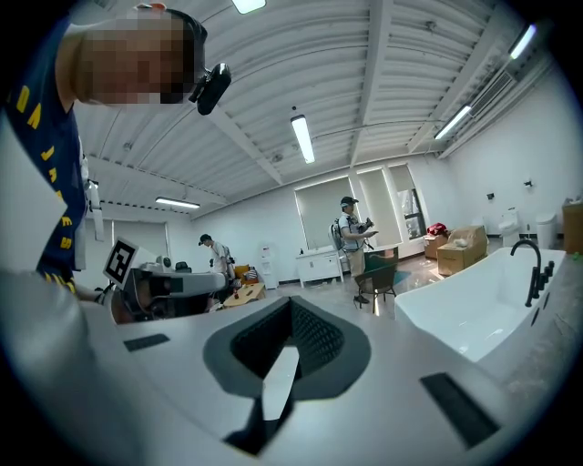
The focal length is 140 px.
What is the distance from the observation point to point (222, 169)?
102.03 inches

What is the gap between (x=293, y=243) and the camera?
12.043ft

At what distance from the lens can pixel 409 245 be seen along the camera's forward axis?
3004mm

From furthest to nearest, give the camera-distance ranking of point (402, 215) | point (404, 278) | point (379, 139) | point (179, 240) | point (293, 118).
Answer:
1. point (179, 240)
2. point (402, 215)
3. point (379, 139)
4. point (404, 278)
5. point (293, 118)

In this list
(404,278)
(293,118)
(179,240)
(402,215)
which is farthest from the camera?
(179,240)

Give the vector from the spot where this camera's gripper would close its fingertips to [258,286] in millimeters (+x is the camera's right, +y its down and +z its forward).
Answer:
(-642, 1038, 2344)

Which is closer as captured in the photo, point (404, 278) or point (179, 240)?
point (404, 278)

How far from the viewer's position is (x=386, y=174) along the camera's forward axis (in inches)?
125.53

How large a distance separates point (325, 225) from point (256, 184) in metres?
2.205

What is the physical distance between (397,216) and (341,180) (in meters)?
1.813

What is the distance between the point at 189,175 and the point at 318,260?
3.418 metres

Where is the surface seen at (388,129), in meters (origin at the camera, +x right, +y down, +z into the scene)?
(2.010, -2.081, 2.146)

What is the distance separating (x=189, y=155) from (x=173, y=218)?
10.530 ft

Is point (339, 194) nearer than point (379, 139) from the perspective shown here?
No

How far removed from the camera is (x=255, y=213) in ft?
12.899

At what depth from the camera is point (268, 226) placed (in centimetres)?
383.3

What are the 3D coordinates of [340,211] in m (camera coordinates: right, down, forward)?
(1.254, -0.455, 3.478)

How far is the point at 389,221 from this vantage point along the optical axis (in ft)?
10.529

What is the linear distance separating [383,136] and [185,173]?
4332 millimetres

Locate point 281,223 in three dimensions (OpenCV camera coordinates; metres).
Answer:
(-0.316, -0.151, 3.764)

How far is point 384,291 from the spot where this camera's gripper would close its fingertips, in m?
1.743

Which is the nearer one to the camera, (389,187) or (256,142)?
(256,142)

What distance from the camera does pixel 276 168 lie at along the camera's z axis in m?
3.161

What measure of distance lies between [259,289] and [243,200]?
9.179ft

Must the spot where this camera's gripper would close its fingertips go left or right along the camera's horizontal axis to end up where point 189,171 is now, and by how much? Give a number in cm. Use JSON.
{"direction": "left", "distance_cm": 206.6}

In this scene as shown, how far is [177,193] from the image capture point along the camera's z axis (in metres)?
2.800

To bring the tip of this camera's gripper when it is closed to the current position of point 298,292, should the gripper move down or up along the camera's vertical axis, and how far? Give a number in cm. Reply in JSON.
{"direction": "down", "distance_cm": 138.5}
